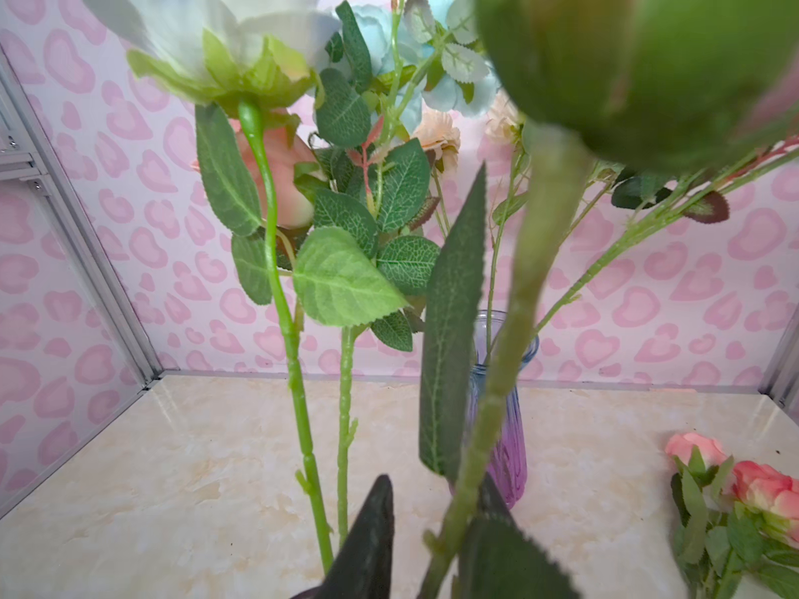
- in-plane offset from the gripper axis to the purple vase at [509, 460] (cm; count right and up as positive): 9.2, -23.7
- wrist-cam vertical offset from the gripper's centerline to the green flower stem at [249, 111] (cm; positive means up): 9.0
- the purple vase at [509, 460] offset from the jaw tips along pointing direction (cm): 20.3
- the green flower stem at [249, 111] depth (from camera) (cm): 11.5
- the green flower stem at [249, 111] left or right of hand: left
